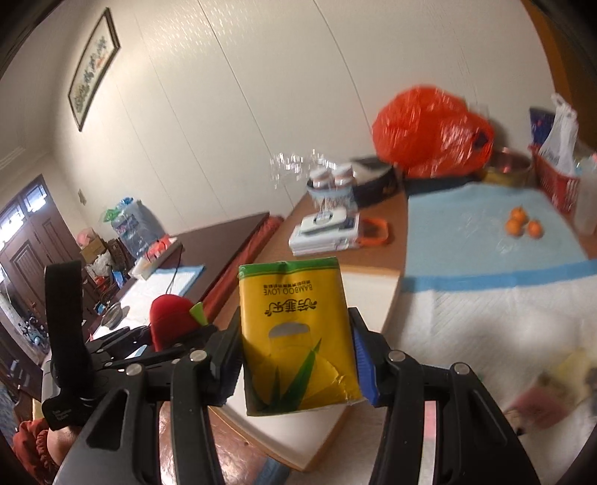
Operator: Depth-wise, the surface at (362, 69) or the surface at (205, 207): which comes first?
Robot: the surface at (362, 69)
Operator: How far is the surface at (317, 382) from where the picture was taken?
Robot: 3.5 inches
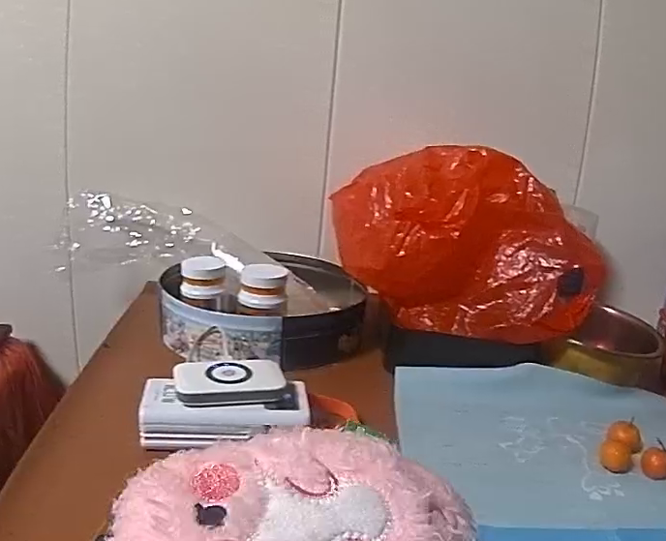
Operator: Depth-wise, the surface at (568, 342) or the surface at (557, 161): which comes first?
Robot: the surface at (568, 342)
Operator: How far is the surface at (590, 341) from where the picture was taken?
Robot: 29.9 inches
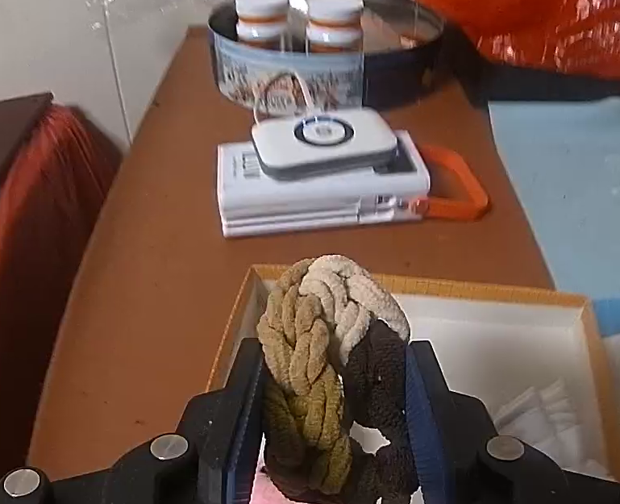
Operator: Depth-wise, the surface at (9, 169) or the surface at (551, 432): which comes first?
Robot: the surface at (551, 432)
Operator: How far is the surface at (298, 283) from where the picture was taken?
Robot: 4.8 inches
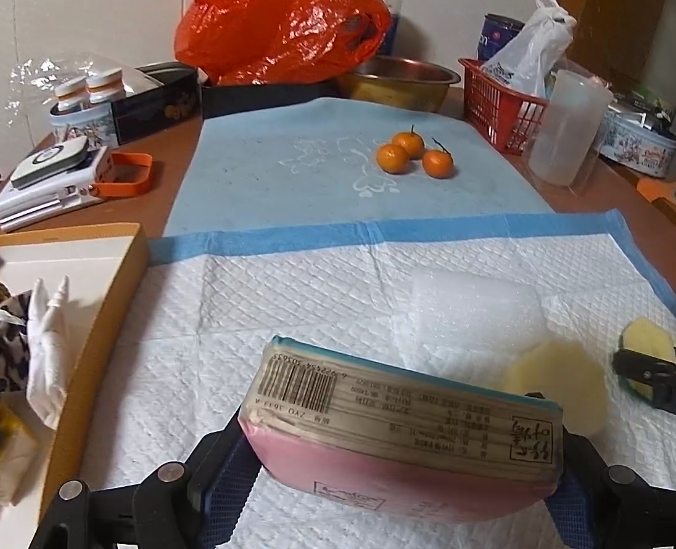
Operator: Depth-wise, the surface at (636, 154) or the surface at (180, 390): which comes first?
Robot: the surface at (180, 390)
Operator: How far is the surface at (358, 535) from where the picture was taken?
Robot: 5.7 inches
